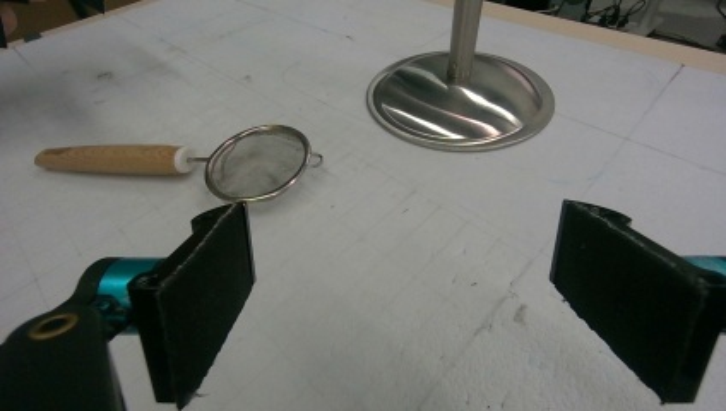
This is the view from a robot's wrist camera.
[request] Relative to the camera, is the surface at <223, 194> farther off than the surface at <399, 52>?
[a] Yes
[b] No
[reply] b
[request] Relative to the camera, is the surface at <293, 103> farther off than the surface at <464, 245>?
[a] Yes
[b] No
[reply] a
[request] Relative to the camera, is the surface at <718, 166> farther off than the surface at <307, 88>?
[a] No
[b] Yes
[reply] a
